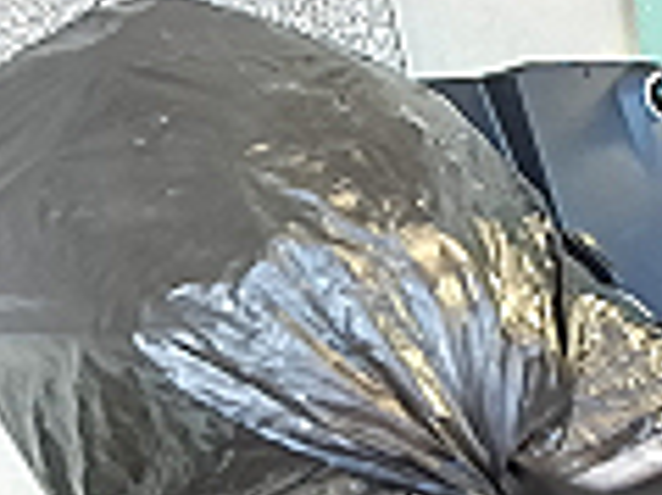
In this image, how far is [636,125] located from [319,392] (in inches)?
22.58

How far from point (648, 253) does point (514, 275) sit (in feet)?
1.601

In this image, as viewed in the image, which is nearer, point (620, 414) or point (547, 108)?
point (620, 414)

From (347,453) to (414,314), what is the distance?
3.6 centimetres

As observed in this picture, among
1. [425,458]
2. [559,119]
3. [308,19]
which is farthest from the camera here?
[308,19]

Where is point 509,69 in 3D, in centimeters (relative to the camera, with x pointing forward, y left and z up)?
(53.7, -19.5, 19.6)

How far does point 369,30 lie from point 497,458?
77.5cm

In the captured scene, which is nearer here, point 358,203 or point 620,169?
point 358,203

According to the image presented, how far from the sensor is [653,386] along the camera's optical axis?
141 millimetres

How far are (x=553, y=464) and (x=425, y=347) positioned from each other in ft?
0.154

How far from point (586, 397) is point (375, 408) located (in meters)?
0.063

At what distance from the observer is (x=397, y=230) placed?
0.132m

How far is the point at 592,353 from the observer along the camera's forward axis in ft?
0.448

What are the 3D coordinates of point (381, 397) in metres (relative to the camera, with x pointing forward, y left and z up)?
(0.117, -0.012, -0.035)

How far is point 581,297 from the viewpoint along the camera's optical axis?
143mm

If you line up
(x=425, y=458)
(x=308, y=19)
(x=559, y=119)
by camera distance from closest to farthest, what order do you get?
1. (x=425, y=458)
2. (x=559, y=119)
3. (x=308, y=19)

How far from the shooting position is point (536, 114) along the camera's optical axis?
0.525 meters

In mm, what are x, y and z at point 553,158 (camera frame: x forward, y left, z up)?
(520, -238, 96)

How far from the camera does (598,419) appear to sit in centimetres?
13.3

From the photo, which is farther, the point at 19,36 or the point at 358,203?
the point at 19,36

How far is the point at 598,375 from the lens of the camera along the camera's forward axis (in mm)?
136

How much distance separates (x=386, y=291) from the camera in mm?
124

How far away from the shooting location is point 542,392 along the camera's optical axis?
4.89 inches
